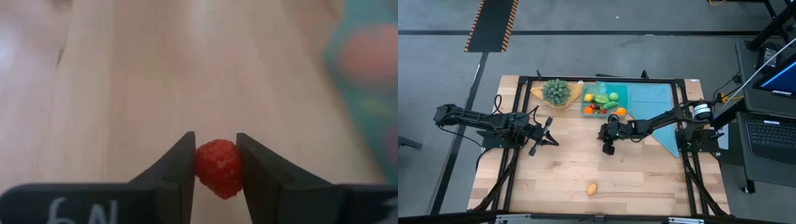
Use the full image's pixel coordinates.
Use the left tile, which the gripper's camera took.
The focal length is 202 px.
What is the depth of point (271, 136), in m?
0.157
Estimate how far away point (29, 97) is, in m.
0.176
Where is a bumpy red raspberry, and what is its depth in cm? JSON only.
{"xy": [217, 167], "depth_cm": 9.4}
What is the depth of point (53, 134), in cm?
16.0
